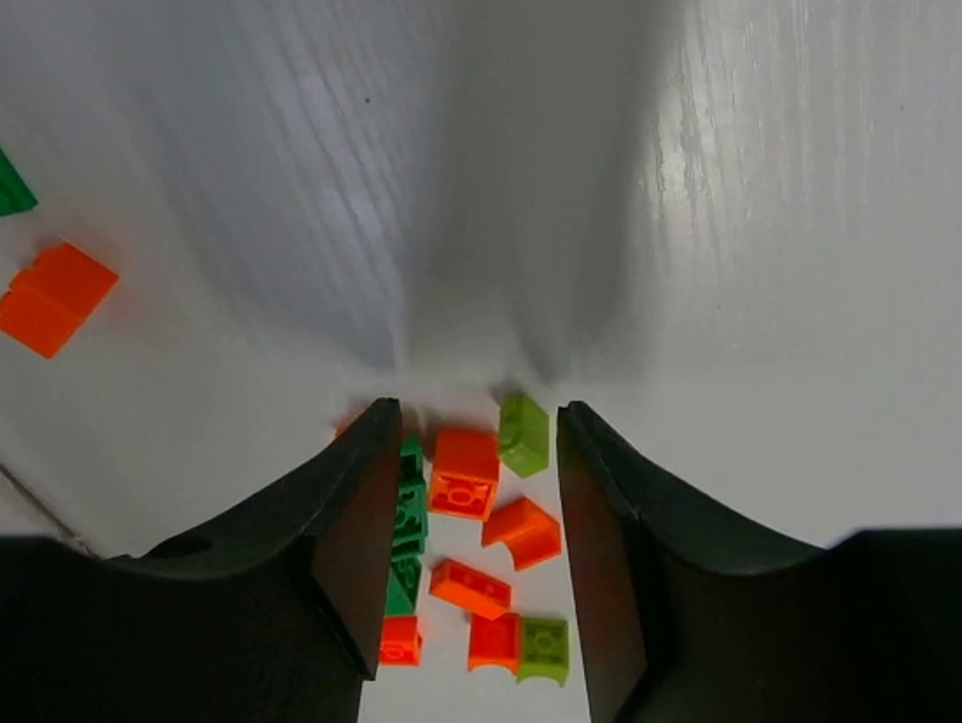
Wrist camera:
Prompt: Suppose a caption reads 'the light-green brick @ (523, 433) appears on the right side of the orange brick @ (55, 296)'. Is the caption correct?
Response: yes

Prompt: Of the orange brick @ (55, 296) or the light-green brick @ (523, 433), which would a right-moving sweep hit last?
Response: the light-green brick

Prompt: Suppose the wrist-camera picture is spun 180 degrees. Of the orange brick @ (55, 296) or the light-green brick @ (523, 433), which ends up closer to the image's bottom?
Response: the orange brick

